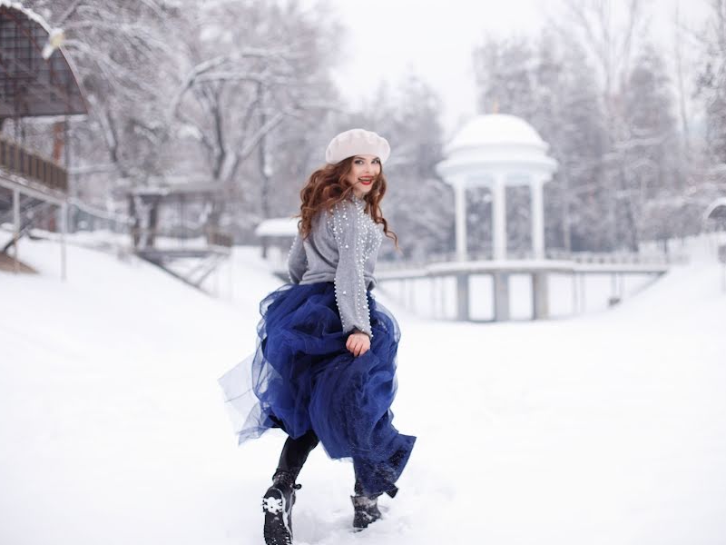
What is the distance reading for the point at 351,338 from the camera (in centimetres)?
306

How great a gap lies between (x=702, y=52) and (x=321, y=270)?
2303 centimetres

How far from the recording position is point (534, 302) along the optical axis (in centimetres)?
2827

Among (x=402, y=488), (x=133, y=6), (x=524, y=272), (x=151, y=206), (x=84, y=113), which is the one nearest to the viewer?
(x=402, y=488)

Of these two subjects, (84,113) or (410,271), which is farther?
(410,271)

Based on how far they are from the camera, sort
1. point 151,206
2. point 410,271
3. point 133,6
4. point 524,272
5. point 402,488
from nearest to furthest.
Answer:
point 402,488 < point 133,6 < point 151,206 < point 524,272 < point 410,271

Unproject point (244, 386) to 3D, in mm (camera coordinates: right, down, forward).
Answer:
(-612, 589, 3465)

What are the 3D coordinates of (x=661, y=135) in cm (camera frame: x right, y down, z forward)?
(1845, -845, 4118)

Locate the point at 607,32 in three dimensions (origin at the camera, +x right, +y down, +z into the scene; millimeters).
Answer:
(13364, -13114, 36402)

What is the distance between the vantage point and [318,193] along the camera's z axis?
334 cm

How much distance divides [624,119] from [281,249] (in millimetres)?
21426

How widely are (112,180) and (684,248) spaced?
30867 mm

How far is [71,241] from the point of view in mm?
18380

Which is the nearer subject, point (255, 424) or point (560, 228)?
point (255, 424)

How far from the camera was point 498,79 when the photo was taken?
144 ft

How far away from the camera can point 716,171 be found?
27.1 meters

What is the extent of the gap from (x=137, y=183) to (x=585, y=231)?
29891 mm

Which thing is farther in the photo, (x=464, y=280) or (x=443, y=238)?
(x=443, y=238)

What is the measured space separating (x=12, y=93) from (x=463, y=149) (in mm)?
17828

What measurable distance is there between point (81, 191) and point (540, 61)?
28931mm

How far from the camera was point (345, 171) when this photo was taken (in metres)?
3.39

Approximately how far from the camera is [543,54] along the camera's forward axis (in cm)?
4358

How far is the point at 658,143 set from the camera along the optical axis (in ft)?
130
